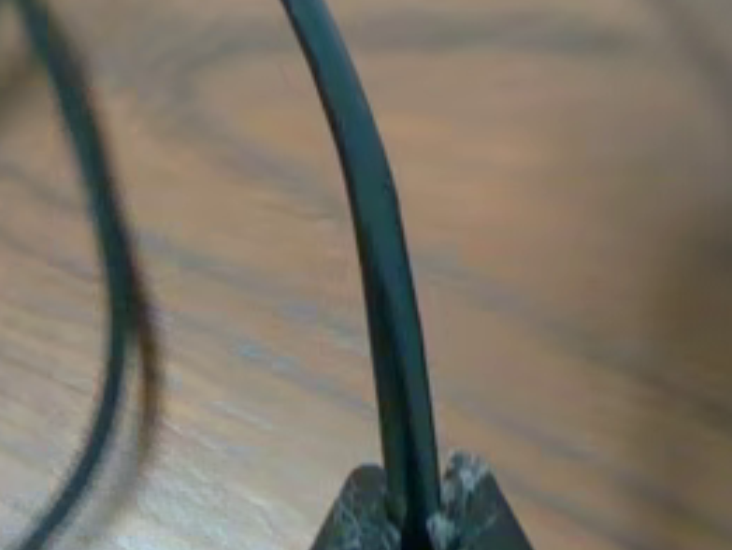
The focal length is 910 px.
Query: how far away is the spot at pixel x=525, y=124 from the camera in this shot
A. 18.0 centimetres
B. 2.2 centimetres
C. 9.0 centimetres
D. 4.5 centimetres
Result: A
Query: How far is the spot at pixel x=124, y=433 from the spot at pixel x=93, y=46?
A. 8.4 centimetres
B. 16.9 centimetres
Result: A
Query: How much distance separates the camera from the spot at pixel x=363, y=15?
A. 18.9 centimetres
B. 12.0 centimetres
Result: A
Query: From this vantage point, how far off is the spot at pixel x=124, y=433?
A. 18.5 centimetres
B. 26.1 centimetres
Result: A
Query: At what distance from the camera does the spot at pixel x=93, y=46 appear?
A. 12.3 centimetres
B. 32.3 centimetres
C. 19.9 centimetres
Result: C
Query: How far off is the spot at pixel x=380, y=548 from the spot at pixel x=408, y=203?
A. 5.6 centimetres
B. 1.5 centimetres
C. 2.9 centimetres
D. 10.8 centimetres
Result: D
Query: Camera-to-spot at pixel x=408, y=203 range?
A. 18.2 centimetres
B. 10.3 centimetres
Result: A
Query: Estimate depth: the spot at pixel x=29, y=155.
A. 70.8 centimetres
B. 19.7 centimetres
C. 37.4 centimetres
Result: B
